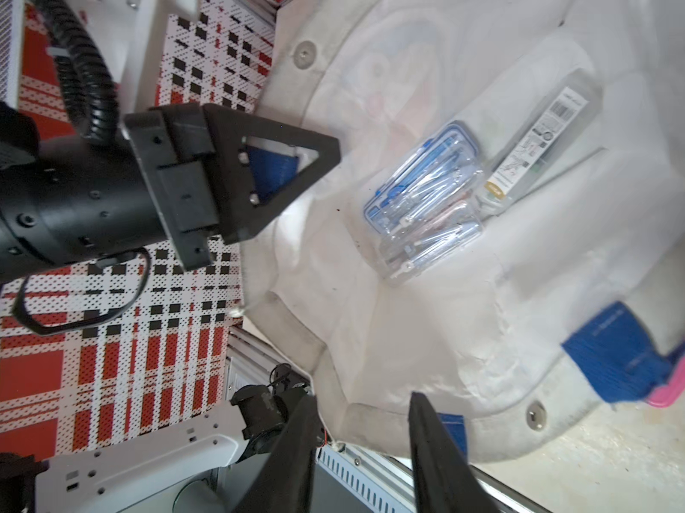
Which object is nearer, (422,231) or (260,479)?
(260,479)

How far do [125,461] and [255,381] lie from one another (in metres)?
0.335

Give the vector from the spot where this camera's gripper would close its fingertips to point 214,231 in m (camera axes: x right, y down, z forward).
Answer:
(-0.072, -0.063, 0.061)

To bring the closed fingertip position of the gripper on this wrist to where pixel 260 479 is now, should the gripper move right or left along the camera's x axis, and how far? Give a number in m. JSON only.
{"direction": "left", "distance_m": 0.023}

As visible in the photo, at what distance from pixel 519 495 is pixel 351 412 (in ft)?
0.787

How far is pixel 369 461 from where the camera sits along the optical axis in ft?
1.389

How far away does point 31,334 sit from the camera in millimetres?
481

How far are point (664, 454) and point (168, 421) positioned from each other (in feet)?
2.609

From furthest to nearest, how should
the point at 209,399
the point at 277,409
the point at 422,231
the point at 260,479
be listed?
the point at 209,399
the point at 277,409
the point at 422,231
the point at 260,479

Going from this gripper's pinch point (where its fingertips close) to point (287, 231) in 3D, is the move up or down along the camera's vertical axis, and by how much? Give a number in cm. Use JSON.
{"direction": "up", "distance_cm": 6.7}

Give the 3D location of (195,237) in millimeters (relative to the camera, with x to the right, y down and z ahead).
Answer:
(-73, -9, 147)

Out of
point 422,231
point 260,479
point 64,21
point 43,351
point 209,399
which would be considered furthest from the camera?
point 209,399

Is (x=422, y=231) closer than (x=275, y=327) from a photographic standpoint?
No

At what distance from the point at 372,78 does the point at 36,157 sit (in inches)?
7.19

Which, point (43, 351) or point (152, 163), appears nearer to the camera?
point (152, 163)

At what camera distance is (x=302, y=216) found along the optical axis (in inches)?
8.48

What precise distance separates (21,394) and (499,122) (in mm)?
767

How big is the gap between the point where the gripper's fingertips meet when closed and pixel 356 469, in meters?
0.425

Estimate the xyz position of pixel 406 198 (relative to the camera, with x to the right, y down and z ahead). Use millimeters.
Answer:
(71, -60, 312)

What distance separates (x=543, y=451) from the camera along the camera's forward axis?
0.295 metres

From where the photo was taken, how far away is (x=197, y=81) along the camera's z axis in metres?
0.622

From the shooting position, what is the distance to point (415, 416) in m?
0.087

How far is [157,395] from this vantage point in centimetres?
62.4

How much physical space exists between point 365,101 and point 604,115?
0.194 metres

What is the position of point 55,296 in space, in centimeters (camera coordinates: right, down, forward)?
(-47.3, 6.1, 49.4)

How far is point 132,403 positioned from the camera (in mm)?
593

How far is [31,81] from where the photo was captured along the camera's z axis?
0.450 m
